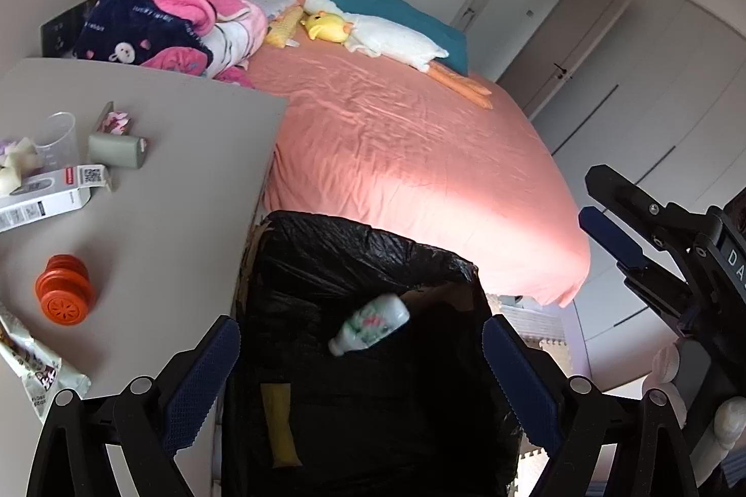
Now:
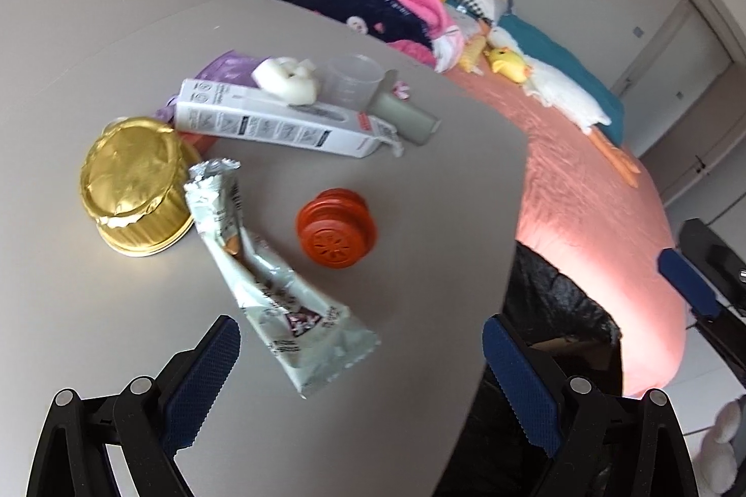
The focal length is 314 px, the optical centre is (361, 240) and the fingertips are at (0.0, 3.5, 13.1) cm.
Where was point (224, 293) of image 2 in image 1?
[9, 368]
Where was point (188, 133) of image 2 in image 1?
out of view
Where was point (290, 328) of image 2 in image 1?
[42, 384]
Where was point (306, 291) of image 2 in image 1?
[42, 353]
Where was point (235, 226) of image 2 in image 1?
out of view
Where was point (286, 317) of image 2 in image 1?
[37, 377]
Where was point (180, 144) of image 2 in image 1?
out of view
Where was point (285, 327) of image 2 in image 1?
[39, 385]
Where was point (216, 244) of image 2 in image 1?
out of view
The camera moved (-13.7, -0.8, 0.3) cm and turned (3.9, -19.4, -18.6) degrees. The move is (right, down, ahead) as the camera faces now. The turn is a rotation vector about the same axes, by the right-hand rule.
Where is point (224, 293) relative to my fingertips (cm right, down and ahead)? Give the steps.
In image 1: (9, 368)
Lens distortion: too large to triangulate
Estimated depth ~ 15.9 cm
Right of the camera ~ -7.6 cm
Down from the camera ~ 2.9 cm
From the fingertips = (right, down, depth) - fingertips = (-7.6, 2.9, 15.9) - (0.0, 3.5, 13.1) = (-7.6, -0.6, 2.8) cm
Is that point where the fingertips would close? no
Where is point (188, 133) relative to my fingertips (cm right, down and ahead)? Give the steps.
In image 1: out of view, so can't triangulate
Estimated depth ~ 17.6 cm
Right of the camera ~ -11.5 cm
Down from the camera ~ -7.1 cm
From the fingertips = (right, down, depth) - fingertips = (-11.5, -7.1, 17.6) - (0.0, 3.5, 13.1) = (-11.5, -10.6, 4.5) cm
Is that point where the fingertips would close? no
